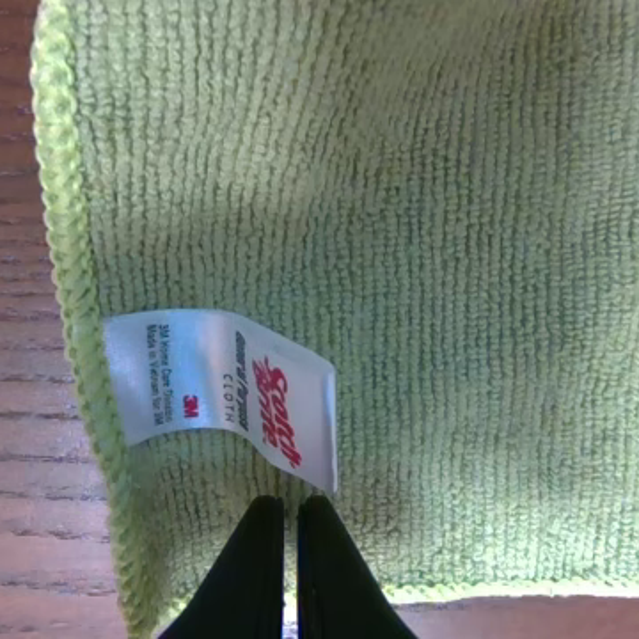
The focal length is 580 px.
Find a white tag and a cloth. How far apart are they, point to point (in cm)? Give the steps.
White tag: pixel (224, 394), depth ≈ 9.4 cm
Cloth: pixel (512, 267), depth ≈ 9.1 cm
Offset in the image plane ≈ 5.0 cm
Depth offset = 9.4 - 9.1 = 0.3 cm
Distance = sqrt(offset in the image plane^2 + depth offset^2) = sqrt(5.0^2 + 0.3^2) = 5.0 cm
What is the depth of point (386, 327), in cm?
9.2
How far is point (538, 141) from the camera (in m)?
0.09
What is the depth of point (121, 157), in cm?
8.5
